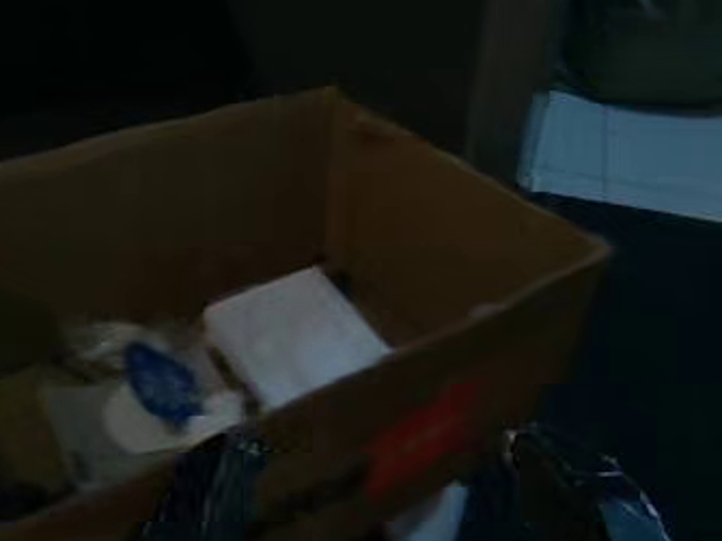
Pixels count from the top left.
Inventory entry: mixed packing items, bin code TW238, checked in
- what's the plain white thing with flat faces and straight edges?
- It looks like a white rectangular block or a small closed carton.
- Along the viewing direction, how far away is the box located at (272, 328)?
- ~67.8 cm
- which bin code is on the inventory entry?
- The bin code is TW238.
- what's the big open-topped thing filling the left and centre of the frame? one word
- Box
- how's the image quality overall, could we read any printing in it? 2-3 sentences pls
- The shot is very dark and blurry, with most of the background lost in shadow. Some printed marks show up as smudges of colour, but none of the text is readable.
